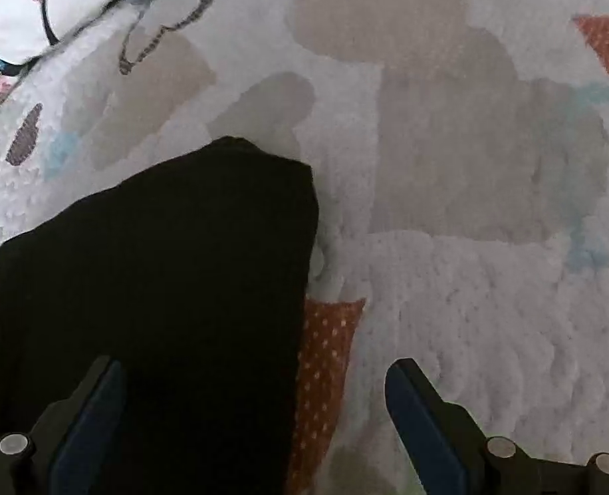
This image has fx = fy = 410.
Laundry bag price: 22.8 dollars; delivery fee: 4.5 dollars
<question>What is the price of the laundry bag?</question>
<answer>22.8 dollars</answer>
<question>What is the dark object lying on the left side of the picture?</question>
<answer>A piece of black cloth</answer>
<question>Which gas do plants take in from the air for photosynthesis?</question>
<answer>Carbon dioxide</answer>
<question>is the point near (493, 206) behind the point at (342, 54) depth-wise
Answer yes or no.</question>
<answer>no</answer>
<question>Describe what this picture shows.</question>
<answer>A gripper's two fingers reach in from the bottom over a black piece of fabric lying on a pale quilted cover printed with beige, blue and rust-coloured shapes.</answer>
<question>Does the camera see the point at (68, 9) at a greater distance than the point at (461, 315)? Answer yes or no.</question>
<answer>yes</answer>
<question>Is the point at (563, 198) farther from the camera than the point at (344, 8)? Answer yes or no.</question>
<answer>no</answer>
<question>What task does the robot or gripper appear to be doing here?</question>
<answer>Handling or folding fabric</answer>
<question>Now find how far the point at (68, 9) is from the point at (406, 466). Answer in millimetres. No need to be exact.</question>
<answer>488 mm</answer>
